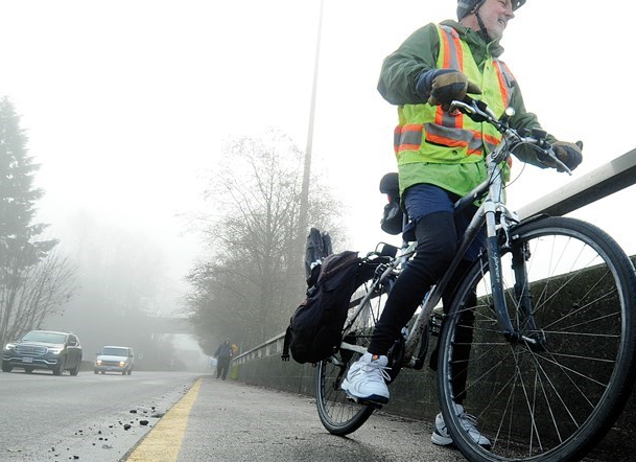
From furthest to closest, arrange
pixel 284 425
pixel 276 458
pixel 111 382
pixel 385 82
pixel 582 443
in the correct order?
pixel 111 382 > pixel 284 425 > pixel 385 82 > pixel 276 458 > pixel 582 443

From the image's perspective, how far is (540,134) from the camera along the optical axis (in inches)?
105

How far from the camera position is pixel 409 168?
9.88 feet

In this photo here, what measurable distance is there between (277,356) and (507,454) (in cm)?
1093

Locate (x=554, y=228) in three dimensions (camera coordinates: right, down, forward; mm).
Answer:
(928, -10, 2393)

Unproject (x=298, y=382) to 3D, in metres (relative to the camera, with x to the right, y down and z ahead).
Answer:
(-0.33, 2.53, 10.27)

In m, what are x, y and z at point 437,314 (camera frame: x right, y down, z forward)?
(0.63, 0.44, 3.20)

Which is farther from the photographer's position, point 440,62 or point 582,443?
point 440,62

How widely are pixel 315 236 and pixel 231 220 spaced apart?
2597 centimetres

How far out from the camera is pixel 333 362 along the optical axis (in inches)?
153

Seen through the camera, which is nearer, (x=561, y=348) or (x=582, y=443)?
(x=582, y=443)

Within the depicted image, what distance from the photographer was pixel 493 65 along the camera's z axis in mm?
3272

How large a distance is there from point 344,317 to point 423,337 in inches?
22.5

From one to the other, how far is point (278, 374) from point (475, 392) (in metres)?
9.75

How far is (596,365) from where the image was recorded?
255 centimetres

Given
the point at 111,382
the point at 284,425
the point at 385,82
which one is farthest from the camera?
the point at 111,382

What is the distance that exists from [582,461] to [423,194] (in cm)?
134

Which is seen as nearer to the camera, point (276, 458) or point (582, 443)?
point (582, 443)

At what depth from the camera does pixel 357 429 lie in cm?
363

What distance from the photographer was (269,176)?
1192 inches

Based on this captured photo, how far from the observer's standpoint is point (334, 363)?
388 centimetres

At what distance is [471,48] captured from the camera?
324 cm

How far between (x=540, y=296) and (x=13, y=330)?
2801 centimetres
